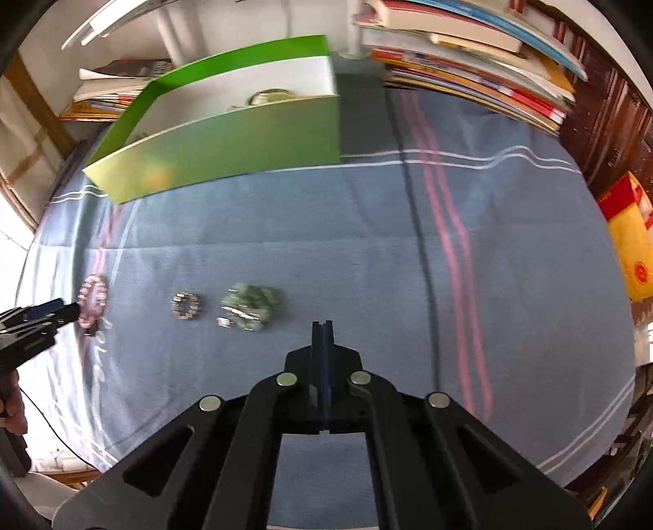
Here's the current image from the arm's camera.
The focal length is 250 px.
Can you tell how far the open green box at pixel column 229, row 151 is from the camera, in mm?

about 188mm

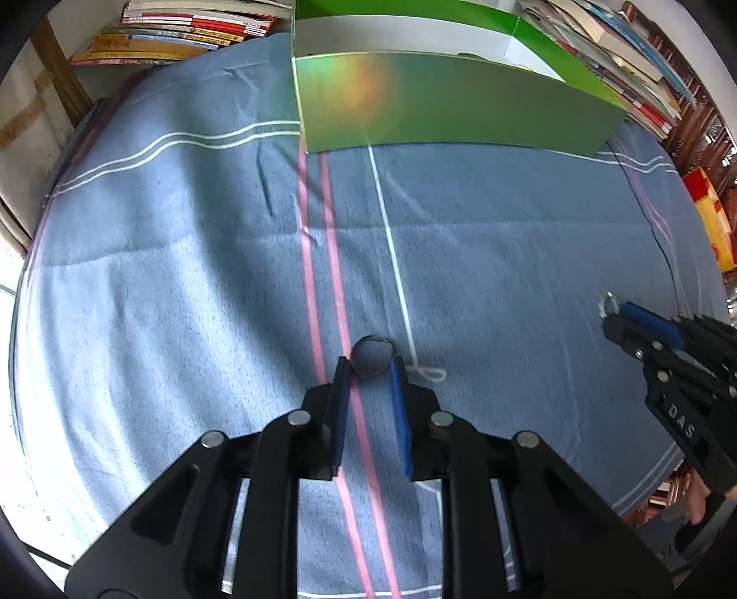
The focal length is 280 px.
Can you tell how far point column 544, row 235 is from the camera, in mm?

about 158mm

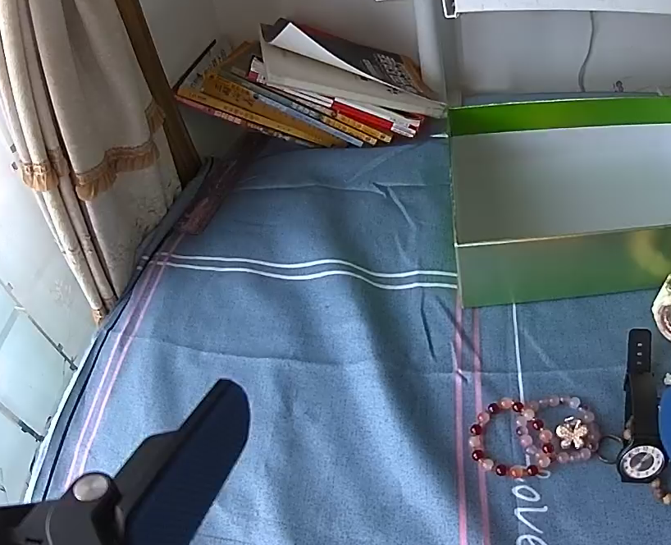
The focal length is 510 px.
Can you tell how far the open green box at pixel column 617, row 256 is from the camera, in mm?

about 333mm

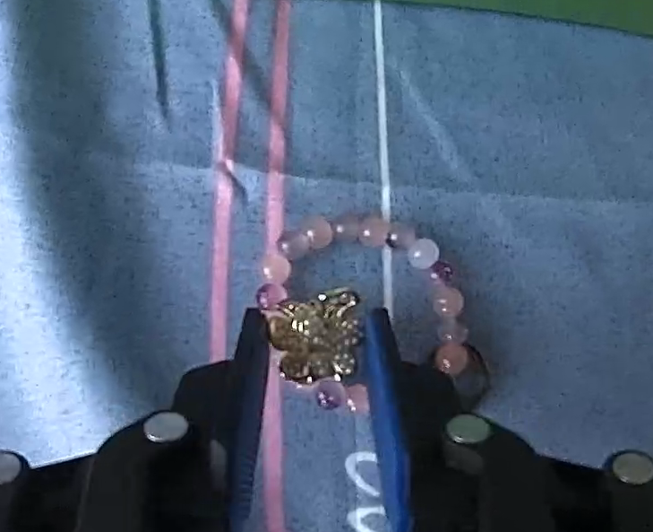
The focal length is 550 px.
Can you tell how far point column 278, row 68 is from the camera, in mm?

about 157mm

